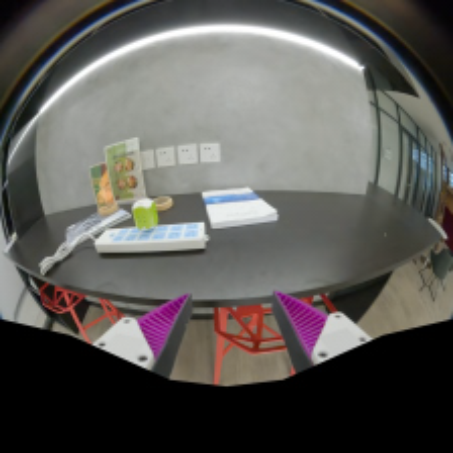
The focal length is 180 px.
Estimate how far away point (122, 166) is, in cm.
68.9
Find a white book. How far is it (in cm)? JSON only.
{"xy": [241, 207], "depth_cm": 60.8}
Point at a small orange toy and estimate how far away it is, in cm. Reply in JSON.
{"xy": [106, 195], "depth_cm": 61.0}
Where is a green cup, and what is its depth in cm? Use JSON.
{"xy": [144, 213], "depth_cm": 41.5}
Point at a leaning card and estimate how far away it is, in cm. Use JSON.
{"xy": [124, 166], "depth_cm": 69.0}
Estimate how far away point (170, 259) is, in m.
0.403
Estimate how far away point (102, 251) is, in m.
0.405
